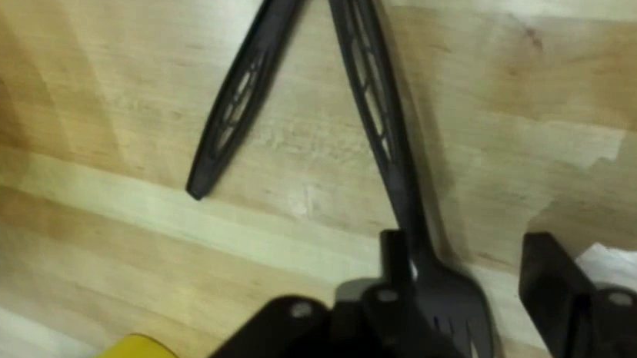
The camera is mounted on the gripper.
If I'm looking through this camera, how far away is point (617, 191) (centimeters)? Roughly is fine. 14
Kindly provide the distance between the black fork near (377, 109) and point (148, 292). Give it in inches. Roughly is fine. 7
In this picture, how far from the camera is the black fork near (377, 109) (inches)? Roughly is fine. 6
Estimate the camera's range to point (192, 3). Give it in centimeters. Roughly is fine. 19
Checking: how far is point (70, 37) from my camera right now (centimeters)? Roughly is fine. 23
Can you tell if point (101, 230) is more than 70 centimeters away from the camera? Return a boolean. False
